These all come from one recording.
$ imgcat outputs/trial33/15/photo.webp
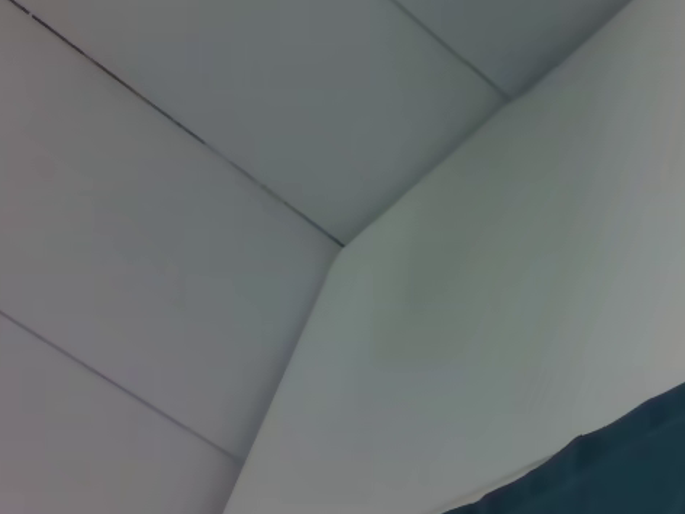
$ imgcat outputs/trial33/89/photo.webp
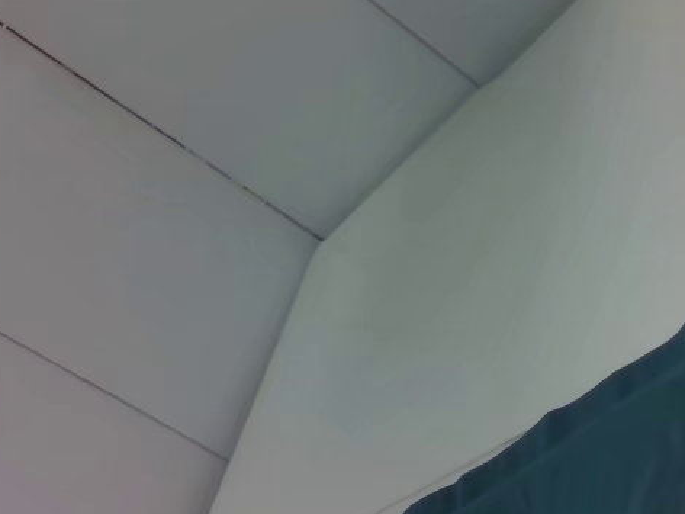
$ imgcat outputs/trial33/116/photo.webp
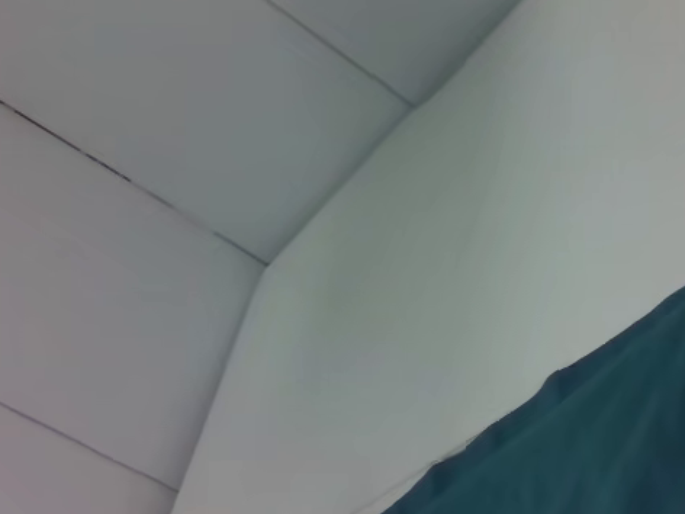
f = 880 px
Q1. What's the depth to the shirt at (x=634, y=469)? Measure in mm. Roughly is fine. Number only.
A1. 398

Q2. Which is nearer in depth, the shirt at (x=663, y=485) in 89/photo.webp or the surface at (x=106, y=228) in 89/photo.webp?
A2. shirt at (x=663, y=485) in 89/photo.webp

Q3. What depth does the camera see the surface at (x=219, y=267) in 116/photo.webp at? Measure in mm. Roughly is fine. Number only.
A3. 1323

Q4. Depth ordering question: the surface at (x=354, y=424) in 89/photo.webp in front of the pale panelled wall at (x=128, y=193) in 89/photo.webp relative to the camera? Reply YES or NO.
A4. YES.

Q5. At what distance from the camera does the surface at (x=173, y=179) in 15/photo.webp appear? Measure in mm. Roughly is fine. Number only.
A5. 1247

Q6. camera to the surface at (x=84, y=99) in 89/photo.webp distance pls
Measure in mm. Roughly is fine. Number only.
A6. 1247

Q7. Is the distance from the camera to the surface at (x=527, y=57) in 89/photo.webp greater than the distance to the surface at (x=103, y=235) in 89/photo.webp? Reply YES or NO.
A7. NO.

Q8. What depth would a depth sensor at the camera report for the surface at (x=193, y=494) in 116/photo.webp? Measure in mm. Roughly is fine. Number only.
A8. 1031

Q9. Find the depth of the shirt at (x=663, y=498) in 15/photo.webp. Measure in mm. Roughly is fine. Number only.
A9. 431

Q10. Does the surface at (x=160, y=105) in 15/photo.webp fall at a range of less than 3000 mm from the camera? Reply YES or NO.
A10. YES.

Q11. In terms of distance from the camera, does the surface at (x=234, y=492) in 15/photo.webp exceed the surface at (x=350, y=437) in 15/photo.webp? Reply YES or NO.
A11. YES.

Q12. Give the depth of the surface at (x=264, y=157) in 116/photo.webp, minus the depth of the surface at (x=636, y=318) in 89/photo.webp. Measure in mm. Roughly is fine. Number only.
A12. 701

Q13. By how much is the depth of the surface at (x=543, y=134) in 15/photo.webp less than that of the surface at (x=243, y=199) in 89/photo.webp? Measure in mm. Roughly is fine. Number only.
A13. 412

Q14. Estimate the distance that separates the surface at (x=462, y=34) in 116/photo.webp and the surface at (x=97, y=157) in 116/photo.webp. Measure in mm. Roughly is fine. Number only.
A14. 561

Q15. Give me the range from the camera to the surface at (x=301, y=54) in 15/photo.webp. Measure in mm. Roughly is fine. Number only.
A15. 1125

